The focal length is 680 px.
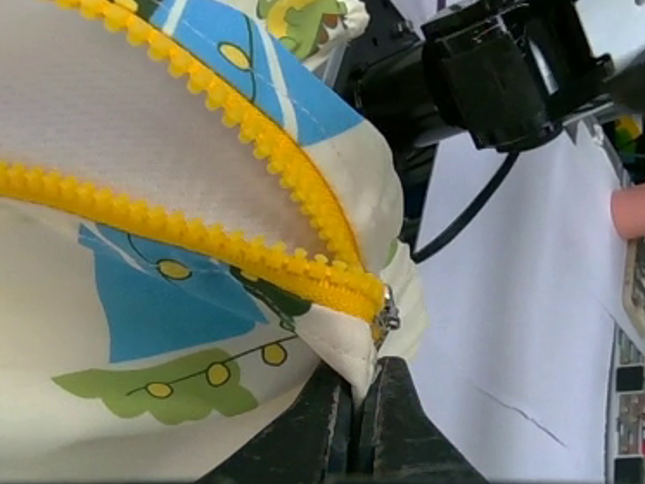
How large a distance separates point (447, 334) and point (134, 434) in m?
0.348

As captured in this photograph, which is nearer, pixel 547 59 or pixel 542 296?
pixel 547 59

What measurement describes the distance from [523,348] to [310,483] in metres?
0.542

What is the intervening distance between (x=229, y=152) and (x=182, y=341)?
2.39 inches

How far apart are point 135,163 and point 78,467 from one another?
96 mm

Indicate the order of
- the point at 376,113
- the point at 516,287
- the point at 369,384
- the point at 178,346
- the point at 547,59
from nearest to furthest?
the point at 369,384, the point at 178,346, the point at 547,59, the point at 376,113, the point at 516,287

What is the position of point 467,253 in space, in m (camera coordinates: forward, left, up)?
(0.544, -0.118, -0.009)

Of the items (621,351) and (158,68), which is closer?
(158,68)

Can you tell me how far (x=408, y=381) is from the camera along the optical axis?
122mm

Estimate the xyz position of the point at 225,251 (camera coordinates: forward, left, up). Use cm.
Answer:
(12.9, 1.8, -0.2)

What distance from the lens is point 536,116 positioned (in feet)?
1.189

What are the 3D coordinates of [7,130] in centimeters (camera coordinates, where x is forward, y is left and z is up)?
(14.0, 6.1, 2.1)

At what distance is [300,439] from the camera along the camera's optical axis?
94 millimetres

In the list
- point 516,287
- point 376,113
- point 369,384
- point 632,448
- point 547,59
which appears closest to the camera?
point 369,384

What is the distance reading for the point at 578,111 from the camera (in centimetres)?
36.0

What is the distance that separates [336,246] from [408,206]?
36.8 cm

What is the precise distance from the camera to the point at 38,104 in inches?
5.36

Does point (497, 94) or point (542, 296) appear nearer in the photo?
point (497, 94)

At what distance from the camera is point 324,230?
130 millimetres

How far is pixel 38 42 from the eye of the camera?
13.1cm

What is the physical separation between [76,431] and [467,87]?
0.905 ft

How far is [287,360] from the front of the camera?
0.163 m

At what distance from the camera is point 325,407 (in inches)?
4.22
